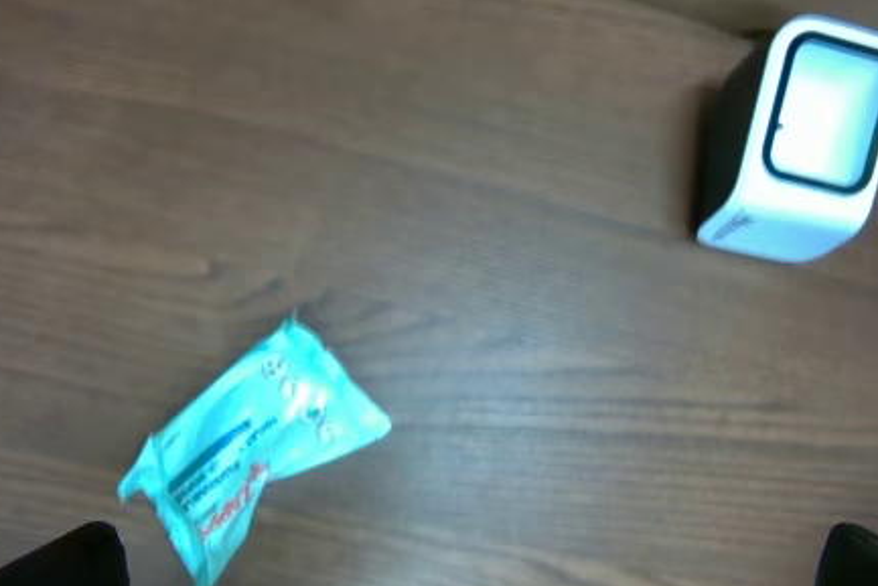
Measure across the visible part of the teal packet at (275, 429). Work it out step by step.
Real span ≈ 11.9 cm
Edge pixels: (165, 526), (343, 370)
Span in the image = sqrt((343 - 165)^2 + (526 - 370)^2) = 237 px
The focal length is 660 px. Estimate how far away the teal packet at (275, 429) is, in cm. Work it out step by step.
Distance = focal length * real span / span in the image = 660 * 11.9 / 237 = 33.1 cm
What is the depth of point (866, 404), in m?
0.439
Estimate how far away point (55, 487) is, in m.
0.335
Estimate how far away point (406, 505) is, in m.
0.367
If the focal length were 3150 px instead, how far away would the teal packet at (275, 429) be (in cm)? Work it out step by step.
Distance = focal length * real span / span in the image = 3150 * 11.9 / 237 = 158.2 cm
